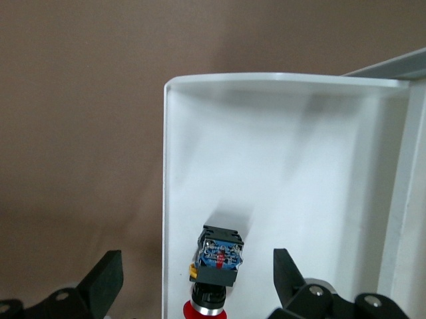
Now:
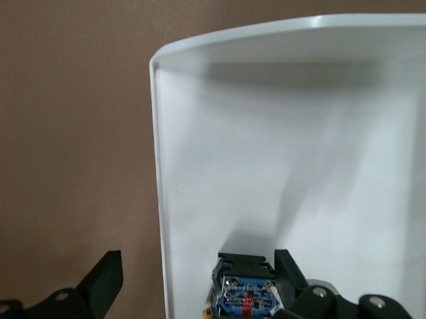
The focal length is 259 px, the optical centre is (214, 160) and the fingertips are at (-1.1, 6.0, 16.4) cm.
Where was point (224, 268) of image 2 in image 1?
[206, 234]
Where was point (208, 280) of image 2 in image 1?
[194, 244]
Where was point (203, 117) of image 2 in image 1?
[201, 127]
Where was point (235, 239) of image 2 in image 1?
[217, 216]
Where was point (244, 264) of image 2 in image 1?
[221, 233]
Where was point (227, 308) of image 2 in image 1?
[206, 261]
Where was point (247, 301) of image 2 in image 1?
[220, 257]
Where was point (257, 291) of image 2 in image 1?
[228, 251]
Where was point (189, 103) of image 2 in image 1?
[191, 116]
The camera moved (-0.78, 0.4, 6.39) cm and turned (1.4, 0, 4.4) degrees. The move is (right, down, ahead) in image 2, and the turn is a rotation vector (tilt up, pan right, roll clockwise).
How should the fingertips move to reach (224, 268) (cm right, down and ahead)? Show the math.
Same point in image 1: (206, 234)
Lens distortion: small
Corrected for the turn = (206, 234) rotated by (-1.4, 0, -4.4) degrees = (212, 241)
Disparity in y = 241 - 268 = -27 px
Pixels from centre = 241 - 160 = 81 px
Depth = (focal length · move down - pixels from centre · move ahead) / disparity = (259 · 0.4 - 81 · 6.39) / (-27) = (103.6 - 517.59) / (-27) = -413.99 / (-27) = 15.3 cm
Right of the camera = (x - centre x) · depth / focal length = (224 - 214) · 15.3 / 259 = 0.6 cm
Down from the camera = (y - centre y) · depth / focal length = (268 - 160) · 15.3 / 259 = 6.4 cm
Offset = (right, down, depth) - fingertips = (0.6, 6.4, 15.3) - (-1.1, 6.0, 16.4) = (1.7, 0.4, -1.1) cm
Between the fingers? yes
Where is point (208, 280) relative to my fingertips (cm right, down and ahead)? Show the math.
Same point in image 1: (194, 244)
Lens distortion: small
Corrected for the turn = (194, 244) rotated by (-1.4, 0, -4.4) degrees = (201, 252)
Disparity in y = 252 - 280 = -28 px
Pixels from centre = 252 - 160 = 92 px
Depth = (focal length · move down - pixels from centre · move ahead) / disparity = (259 · 0.4 - 92 · 6.39) / (-28) = (103.6 - 587.88) / (-28) = -484.28 / (-28) = 17.3 cm
Right of the camera = (x - centre x) · depth / focal length = (208 - 214) · 17.3 / 259 = -0.4 cm
Down from the camera = (y - centre y) · depth / focal length = (280 - 160) · 17.3 / 259 = 8.0 cm
Offset = (right, down, depth) - fingertips = (-0.4, 8.0, 17.3) - (-1.1, 6.0, 16.4) = (0.7, 2.0, 0.9) cm
Between the fingers? no
